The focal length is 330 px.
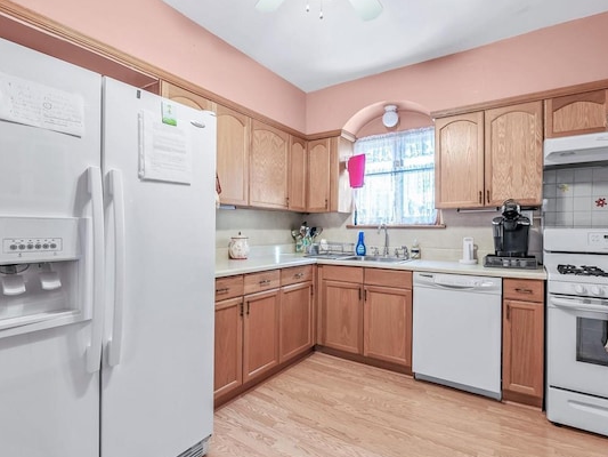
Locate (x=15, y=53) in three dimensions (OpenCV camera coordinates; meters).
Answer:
(-0.91, -0.55, 1.13)

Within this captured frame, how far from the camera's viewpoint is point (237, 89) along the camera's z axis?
2920 millimetres

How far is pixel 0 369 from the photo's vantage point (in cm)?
108

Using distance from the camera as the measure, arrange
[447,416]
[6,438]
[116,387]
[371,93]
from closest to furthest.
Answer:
[6,438] < [116,387] < [447,416] < [371,93]

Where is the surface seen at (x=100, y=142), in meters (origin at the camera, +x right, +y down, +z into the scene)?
(-0.76, -0.32, 1.31)

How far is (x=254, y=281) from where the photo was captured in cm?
238

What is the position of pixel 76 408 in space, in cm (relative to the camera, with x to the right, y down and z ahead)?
(-81, 65, 123)

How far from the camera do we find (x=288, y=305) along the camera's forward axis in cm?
269

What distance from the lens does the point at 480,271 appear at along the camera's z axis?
7.16ft

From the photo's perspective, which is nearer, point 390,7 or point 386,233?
point 390,7

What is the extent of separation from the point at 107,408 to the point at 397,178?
9.65 feet

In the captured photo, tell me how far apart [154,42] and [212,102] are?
0.50 m

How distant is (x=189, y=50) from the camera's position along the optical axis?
8.31ft

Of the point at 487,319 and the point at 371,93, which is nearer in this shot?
the point at 487,319

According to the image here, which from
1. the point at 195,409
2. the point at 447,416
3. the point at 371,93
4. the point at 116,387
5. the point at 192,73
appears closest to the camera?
the point at 116,387

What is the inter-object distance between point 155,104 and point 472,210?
2.57 m

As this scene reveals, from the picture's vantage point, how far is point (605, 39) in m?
2.21

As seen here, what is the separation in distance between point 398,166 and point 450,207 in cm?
80

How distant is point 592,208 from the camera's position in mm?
2295

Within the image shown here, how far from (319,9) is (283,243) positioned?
7.10ft

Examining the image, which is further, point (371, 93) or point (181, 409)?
point (371, 93)

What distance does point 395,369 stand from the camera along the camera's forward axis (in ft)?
8.61

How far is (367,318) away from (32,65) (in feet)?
8.12
